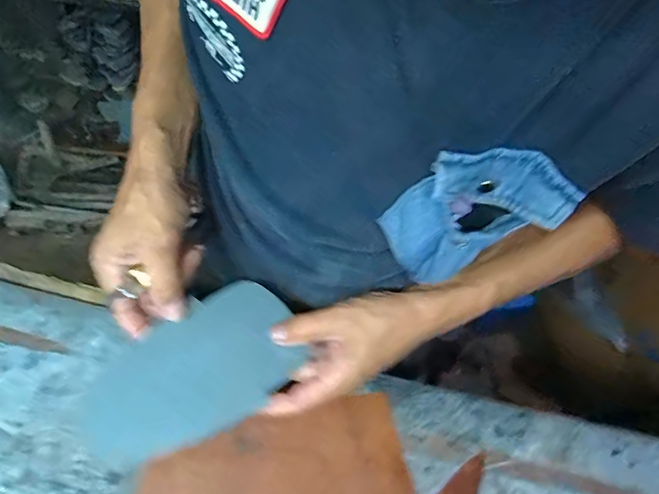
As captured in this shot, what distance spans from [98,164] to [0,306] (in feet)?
4.51

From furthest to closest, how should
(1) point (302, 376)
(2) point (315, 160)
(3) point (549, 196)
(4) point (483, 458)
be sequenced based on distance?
1. (4) point (483, 458)
2. (1) point (302, 376)
3. (2) point (315, 160)
4. (3) point (549, 196)

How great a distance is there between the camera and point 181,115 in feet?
1.21

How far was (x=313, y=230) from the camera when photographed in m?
0.35

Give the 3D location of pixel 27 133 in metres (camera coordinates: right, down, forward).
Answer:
(-1.068, -0.403, 1.552)

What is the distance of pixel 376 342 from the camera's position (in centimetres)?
32.8

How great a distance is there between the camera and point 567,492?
14.57 inches

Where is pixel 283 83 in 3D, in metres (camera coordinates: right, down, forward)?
(-0.027, -0.096, 0.260)

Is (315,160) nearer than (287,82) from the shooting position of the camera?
No

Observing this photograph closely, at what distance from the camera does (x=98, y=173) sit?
5.334ft

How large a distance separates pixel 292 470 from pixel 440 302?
0.610ft

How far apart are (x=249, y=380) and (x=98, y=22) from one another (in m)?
1.39

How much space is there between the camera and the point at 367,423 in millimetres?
393

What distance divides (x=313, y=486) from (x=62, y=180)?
162.1cm

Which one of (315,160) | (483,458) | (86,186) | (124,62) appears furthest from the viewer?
(86,186)

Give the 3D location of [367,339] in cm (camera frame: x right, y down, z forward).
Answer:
(2.8, 6.8, 32.9)

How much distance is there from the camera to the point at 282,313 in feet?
1.21

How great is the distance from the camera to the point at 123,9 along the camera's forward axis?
1.32 meters

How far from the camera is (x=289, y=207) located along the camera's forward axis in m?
0.35

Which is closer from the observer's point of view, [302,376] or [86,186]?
[302,376]

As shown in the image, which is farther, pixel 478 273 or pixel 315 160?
pixel 478 273

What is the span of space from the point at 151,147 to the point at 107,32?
125.2cm

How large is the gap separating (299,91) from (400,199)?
89mm
